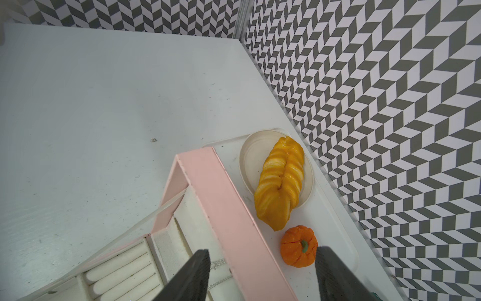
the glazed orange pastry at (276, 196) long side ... 211 mm
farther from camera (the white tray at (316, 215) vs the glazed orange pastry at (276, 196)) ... the white tray
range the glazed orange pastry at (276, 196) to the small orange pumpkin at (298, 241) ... 92 mm
